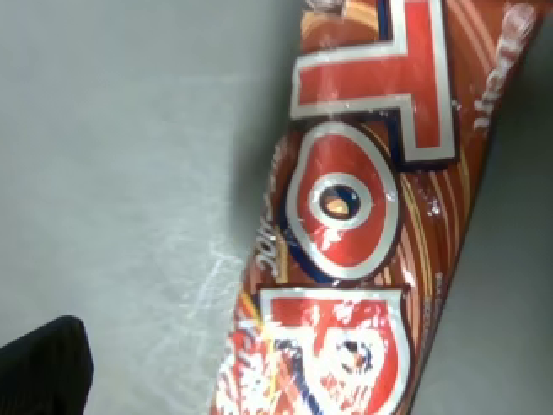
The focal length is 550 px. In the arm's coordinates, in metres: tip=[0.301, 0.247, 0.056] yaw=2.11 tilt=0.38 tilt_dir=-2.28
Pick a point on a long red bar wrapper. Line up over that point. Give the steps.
Long red bar wrapper: at (420, 19)
Spot straight below the gripper: (342, 336)
Offset right in the image ~ 0.013 m
Offset up in the image ~ 0.060 m
Image right, in the arm's axes = (cos(yaw), sin(yaw)) = (cos(2.11), sin(2.11)) = (-0.513, 0.858)
Image up, in the arm's axes = (-sin(yaw), cos(yaw)) = (-0.858, -0.513)
Move = offset right * image right + offset up * image up = 0.013 * (-0.513, 0.858) + 0.060 * (-0.858, -0.513) = (-0.058, -0.020) m
Target = tip + move = (0.301, 0.247) + (-0.058, -0.020) = (0.243, 0.227) m
Length of the move = sqrt((-0.058)**2 + (-0.020)**2) = 0.061 m
Already lined up (within 0.02 m)? 0.061 >= 0.02, so no
